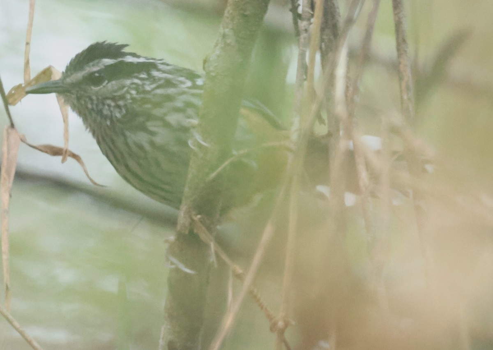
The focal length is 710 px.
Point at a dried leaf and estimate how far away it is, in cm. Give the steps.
Location: (59, 153)
Opposite edges: (20, 135), (104, 186)
Size in the image = sqrt((104 - 20)^2 + (186 - 135)^2) = 98 px
Real size ≈ 3.0 cm
Distance = focal length * real size / size in the image = 710 * 3.0 / 98 = 21.7 cm
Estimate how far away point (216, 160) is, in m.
0.187
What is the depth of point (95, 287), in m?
0.266
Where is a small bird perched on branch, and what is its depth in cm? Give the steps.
Location: (162, 123)
Opposite edges: (30, 87), (278, 178)
Size in the image = sqrt((278 - 30)^2 + (178 - 87)^2) = 264 px
Real size ≈ 9.0 cm
Distance = focal length * real size / size in the image = 710 * 9.0 / 264 = 24.2 cm
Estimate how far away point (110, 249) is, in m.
0.273
